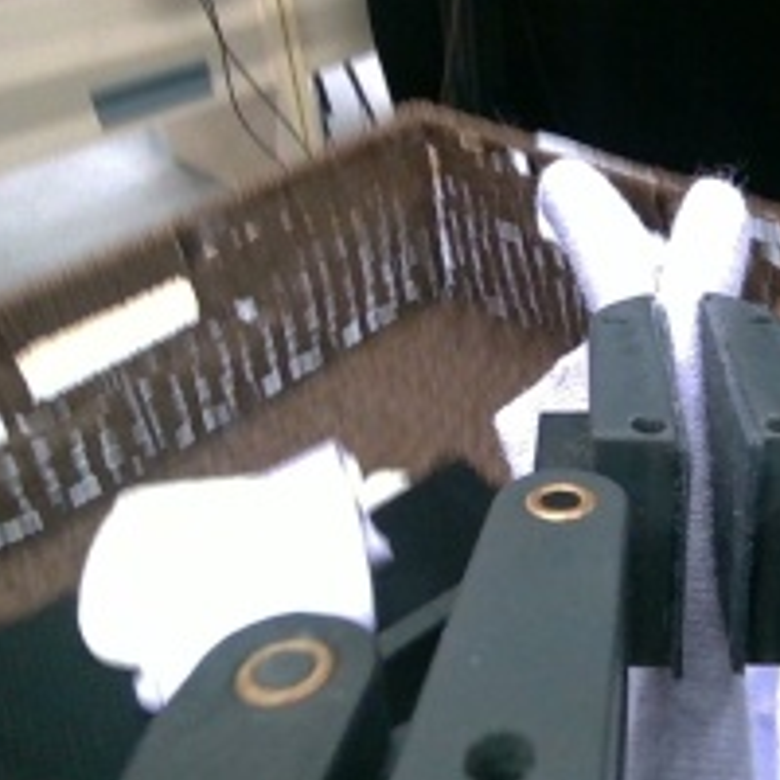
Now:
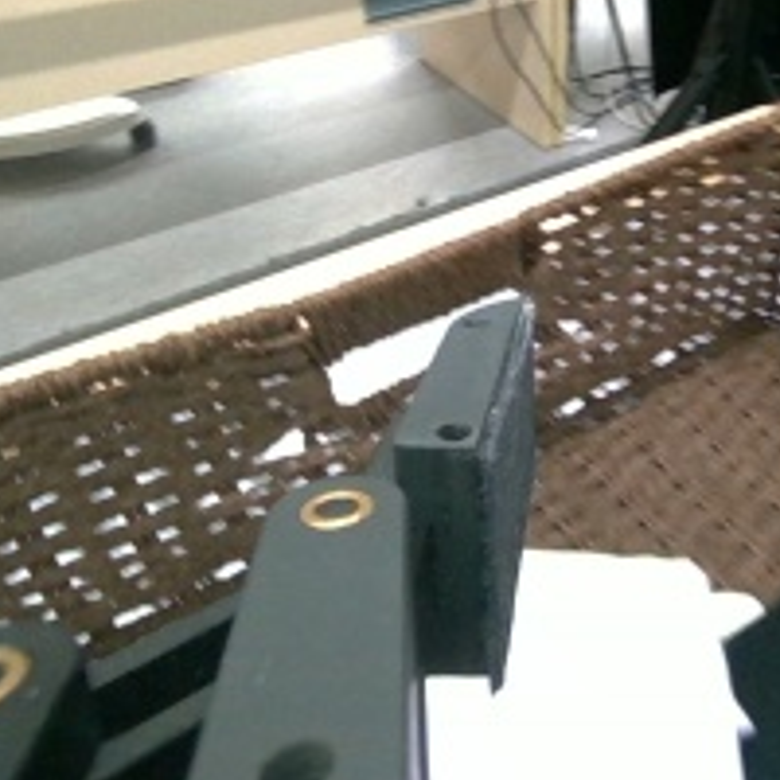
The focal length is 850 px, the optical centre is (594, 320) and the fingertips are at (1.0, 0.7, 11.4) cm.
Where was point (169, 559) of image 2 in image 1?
out of view
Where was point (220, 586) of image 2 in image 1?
out of view
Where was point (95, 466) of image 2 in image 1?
out of view
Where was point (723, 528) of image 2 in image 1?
[396, 445]
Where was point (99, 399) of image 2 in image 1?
out of view
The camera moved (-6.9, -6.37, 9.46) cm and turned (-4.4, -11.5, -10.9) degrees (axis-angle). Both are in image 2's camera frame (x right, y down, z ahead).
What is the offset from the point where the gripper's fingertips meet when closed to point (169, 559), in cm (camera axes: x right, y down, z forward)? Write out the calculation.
Match in image 1: out of view, so can't triangulate
Estimated depth ≈ 28.1 cm
Right of the camera ≈ -14.2 cm
Down from the camera ≈ 8.0 cm
From the fingertips = (right, down, depth) - fingertips = (-14.2, 8.0, 28.1) - (1.0, 0.7, 11.4) = (-15.2, 7.3, 16.7) cm
Between the fingers? no
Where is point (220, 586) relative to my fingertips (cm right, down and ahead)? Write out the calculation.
Match in image 1: out of view, so can't triangulate
Estimated depth ≈ 30.1 cm
Right of the camera = (x - centre x) · depth / focal length = (220 - 594) · 30.1 / 850 = -13.2 cm
Down from the camera = (y - centre y) · depth / focal length = (586 - 320) · 30.1 / 850 = 9.4 cm
From the fingertips = (right, down, depth) - fingertips = (-13.2, 9.4, 30.1) - (1.0, 0.7, 11.4) = (-14.2, 8.7, 18.7) cm
Between the fingers? no
